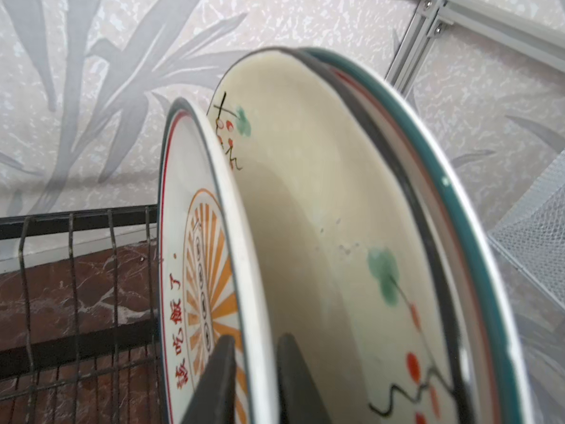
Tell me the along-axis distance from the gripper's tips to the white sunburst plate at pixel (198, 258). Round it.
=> Approximately 3 inches
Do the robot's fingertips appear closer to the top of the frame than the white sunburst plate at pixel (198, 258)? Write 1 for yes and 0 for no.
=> 0
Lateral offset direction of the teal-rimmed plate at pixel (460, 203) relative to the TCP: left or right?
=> Right
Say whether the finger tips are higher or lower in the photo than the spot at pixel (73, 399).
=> Higher
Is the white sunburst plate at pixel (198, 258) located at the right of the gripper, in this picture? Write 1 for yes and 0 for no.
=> 0
